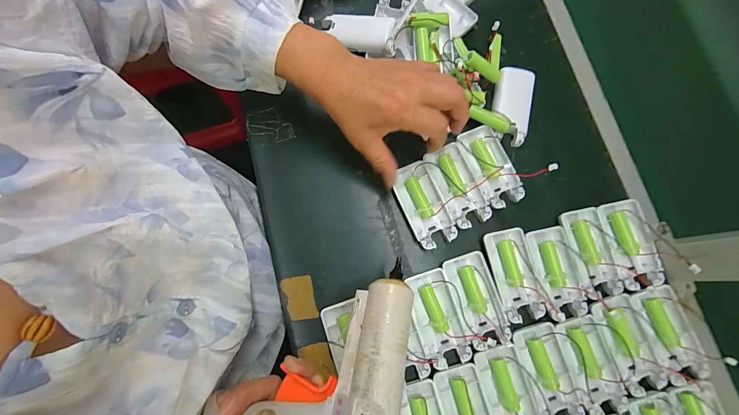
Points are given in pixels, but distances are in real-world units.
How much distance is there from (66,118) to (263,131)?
0.675 feet

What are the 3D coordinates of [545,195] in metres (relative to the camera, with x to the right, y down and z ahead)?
(0.203, -0.014, 0.380)

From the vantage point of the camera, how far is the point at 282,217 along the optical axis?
1.193 feet

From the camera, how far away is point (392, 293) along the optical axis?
10.46 inches

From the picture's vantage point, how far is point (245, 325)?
0.940 feet

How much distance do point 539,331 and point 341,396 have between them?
8.50 inches

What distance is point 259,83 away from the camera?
1.097 ft

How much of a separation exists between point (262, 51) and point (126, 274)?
0.693 ft

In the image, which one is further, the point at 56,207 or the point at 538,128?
the point at 538,128

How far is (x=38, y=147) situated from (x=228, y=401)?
0.219 meters

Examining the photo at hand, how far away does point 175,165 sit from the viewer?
0.247 metres

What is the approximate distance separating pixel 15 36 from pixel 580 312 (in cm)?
47.4

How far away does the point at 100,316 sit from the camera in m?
0.186

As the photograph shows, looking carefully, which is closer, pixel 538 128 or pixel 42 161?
pixel 42 161

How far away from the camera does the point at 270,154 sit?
380 millimetres

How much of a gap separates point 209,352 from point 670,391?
0.441 metres

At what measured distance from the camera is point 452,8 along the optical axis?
424 mm

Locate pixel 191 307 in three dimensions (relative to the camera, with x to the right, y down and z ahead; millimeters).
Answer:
(-149, 84, 270)

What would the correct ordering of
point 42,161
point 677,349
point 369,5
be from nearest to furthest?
point 42,161
point 677,349
point 369,5

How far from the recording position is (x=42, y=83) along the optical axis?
0.558 ft

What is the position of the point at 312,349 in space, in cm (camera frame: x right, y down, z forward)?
(-6.1, 15.2, 34.7)

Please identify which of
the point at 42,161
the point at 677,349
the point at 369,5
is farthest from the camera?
the point at 369,5

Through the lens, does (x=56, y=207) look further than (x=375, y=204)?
No
